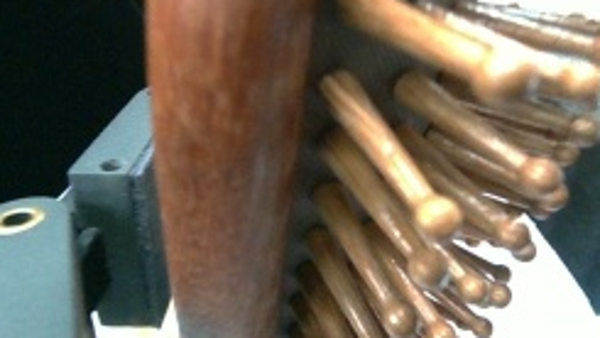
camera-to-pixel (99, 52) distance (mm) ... 1181
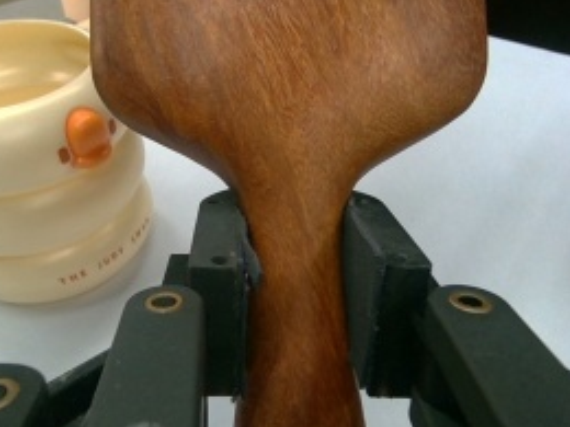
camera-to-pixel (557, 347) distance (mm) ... 222
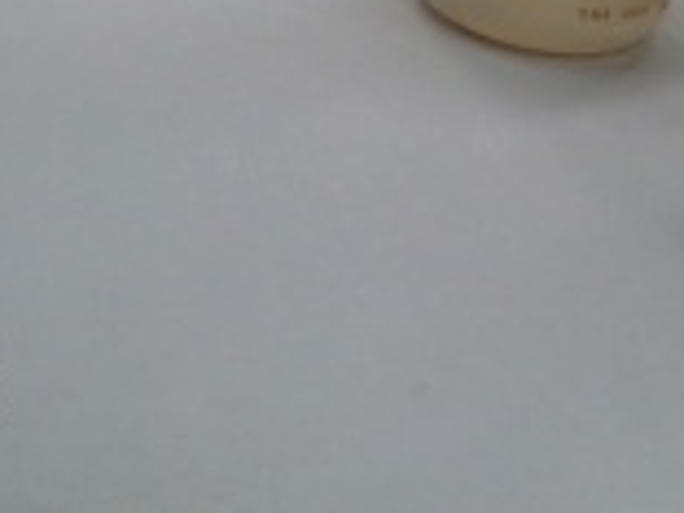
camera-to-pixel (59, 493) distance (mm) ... 182
